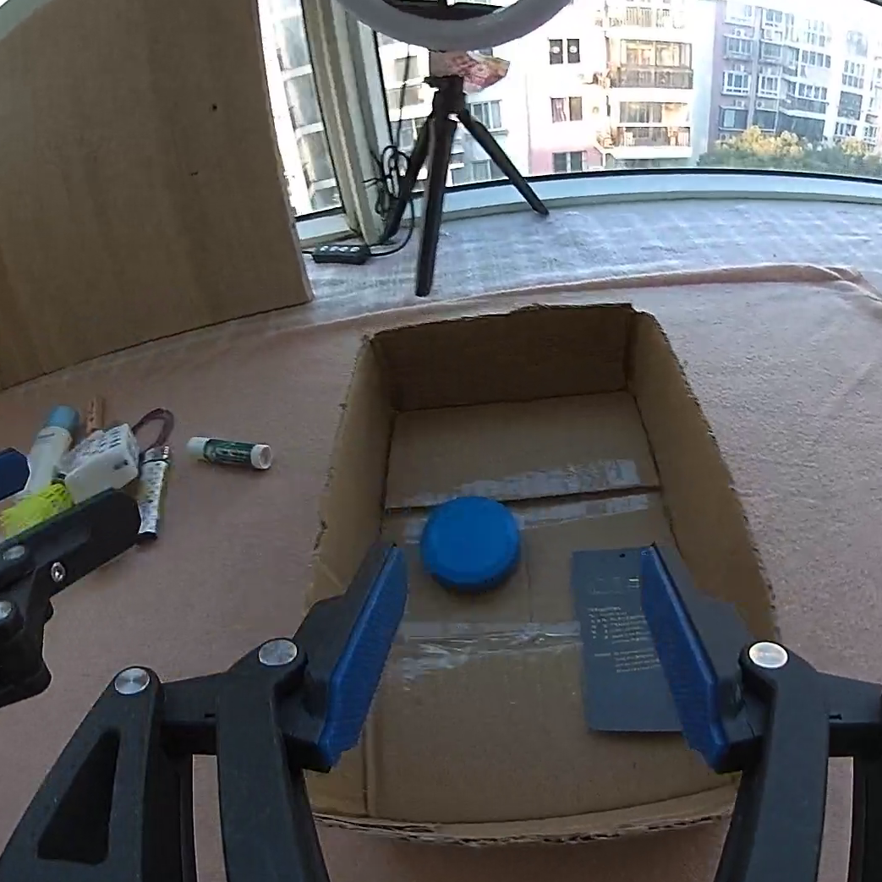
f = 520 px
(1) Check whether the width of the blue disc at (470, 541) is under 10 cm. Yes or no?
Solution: yes
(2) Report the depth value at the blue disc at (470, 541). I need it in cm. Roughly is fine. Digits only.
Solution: 25
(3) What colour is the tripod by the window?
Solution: Black.
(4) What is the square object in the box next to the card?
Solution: It's round, not square: a blue disc.
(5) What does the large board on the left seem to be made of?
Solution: It seems to be made of wood.
